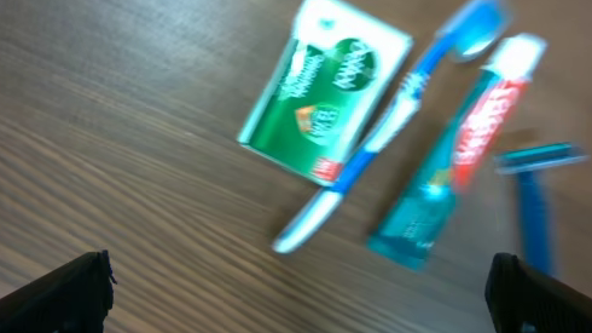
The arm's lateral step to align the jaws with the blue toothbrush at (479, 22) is 98 millimeters to the right.
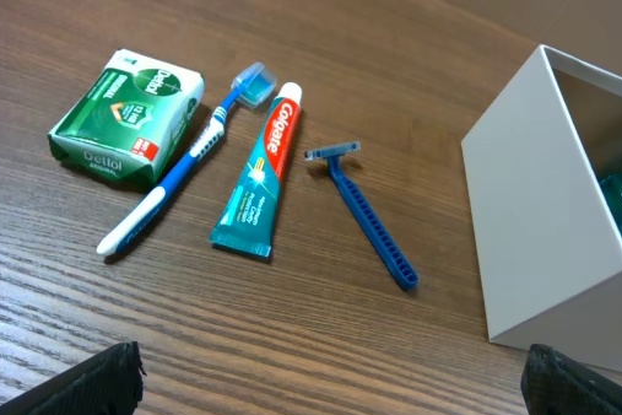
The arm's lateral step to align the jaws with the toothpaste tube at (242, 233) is 52 millimeters to the left.
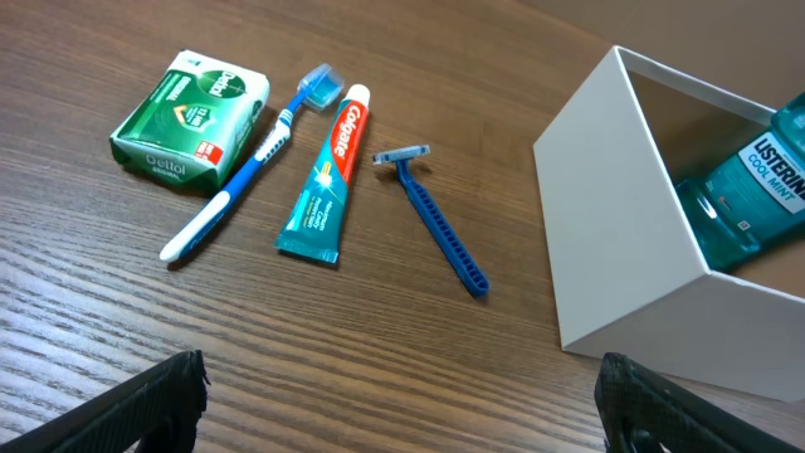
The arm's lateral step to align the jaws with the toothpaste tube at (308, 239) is 52 millimeters to the left.
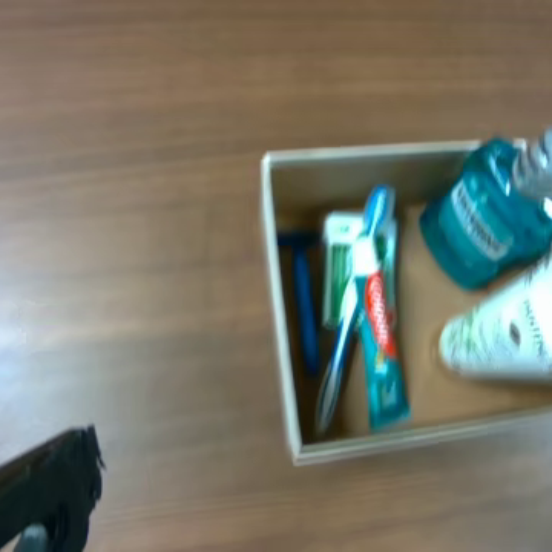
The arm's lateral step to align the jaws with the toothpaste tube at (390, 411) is 37 millimeters to the right.
